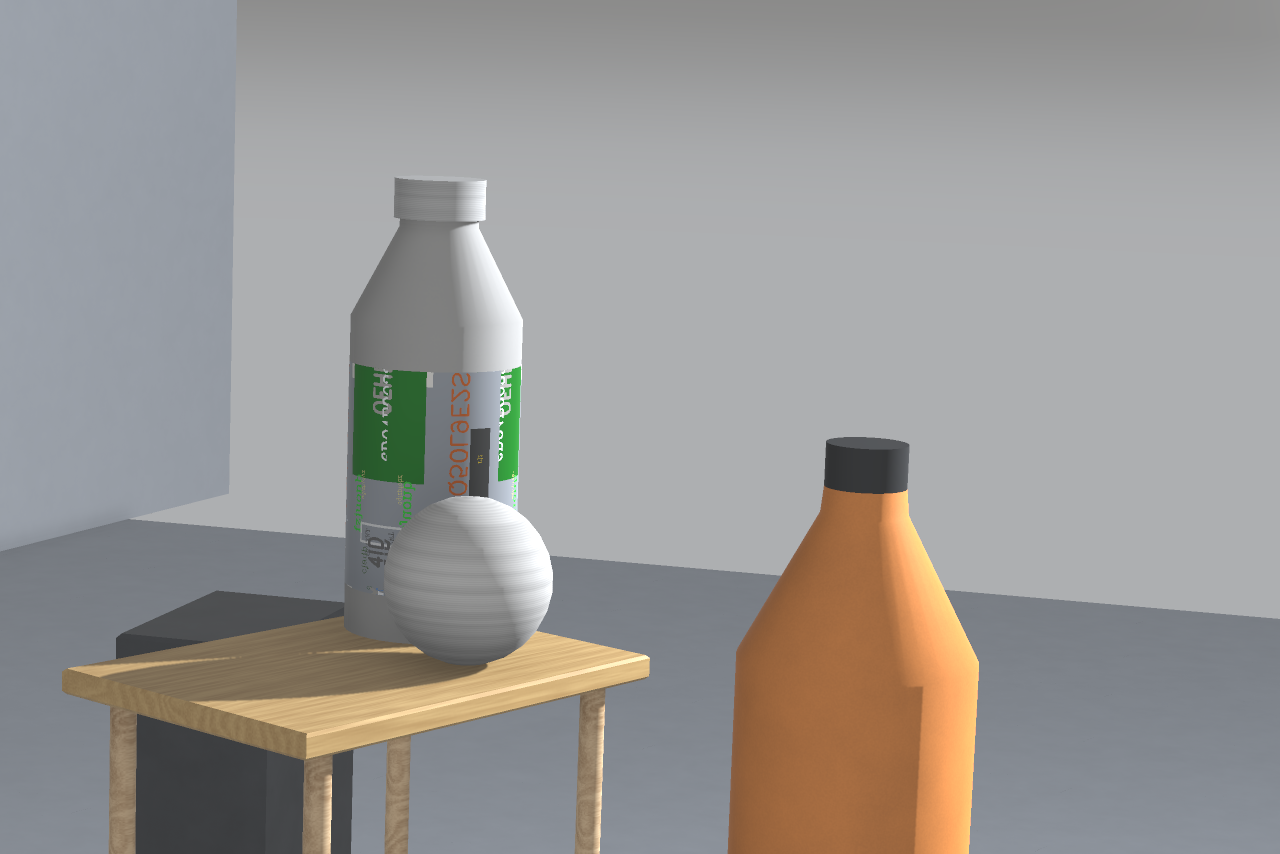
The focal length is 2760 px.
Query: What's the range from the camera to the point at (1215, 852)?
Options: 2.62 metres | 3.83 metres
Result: 3.83 metres
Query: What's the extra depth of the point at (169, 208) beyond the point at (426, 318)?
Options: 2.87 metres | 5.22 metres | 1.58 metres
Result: 5.22 metres
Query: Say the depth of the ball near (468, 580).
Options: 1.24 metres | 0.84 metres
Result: 0.84 metres
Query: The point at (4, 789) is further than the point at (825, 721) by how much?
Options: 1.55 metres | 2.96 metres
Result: 2.96 metres
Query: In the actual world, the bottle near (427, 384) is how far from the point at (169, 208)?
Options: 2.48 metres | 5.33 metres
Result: 5.33 metres
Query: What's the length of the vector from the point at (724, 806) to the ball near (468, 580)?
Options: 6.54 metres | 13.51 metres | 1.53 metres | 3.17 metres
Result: 3.17 metres
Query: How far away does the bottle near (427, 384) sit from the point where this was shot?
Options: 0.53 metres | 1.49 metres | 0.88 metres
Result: 0.88 metres
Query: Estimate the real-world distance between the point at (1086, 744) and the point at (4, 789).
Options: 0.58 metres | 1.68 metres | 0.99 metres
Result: 1.68 metres
